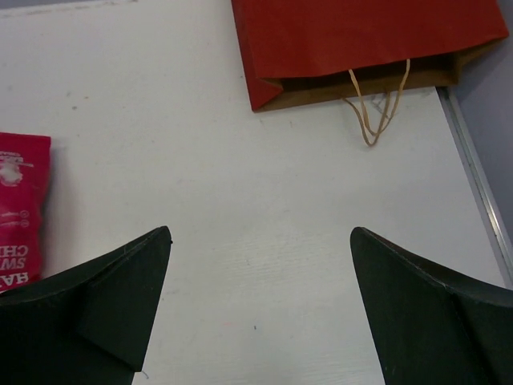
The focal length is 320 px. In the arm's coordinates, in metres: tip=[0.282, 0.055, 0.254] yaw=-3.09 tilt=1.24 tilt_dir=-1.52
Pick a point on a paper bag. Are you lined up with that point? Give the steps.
Paper bag: at (361, 28)
Going straight down, the gripper lands at: (265, 285)
Gap right in the picture ≈ 0.125 m
Gap up in the picture ≈ 0.305 m
Picture right, in the arm's axes = (cos(yaw), sin(yaw)) = (cos(-3.09), sin(-3.09)) = (-0.999, -0.052)
Picture up, in the arm's axes = (-sin(yaw), cos(yaw)) = (0.052, -0.999)
Move = gap right × picture right + gap up × picture up = 0.125 × (-0.999, -0.052) + 0.305 × (0.052, -0.999) = (-0.109, -0.311) m
New position = tip + move = (0.282, 0.055) + (-0.109, -0.311) = (0.173, -0.256) m
Distance to move = √((-0.109)² + (-0.311)²) = 0.330 m
Lined up (within 0.02 m)? 0.330 ≥ 0.02, so no
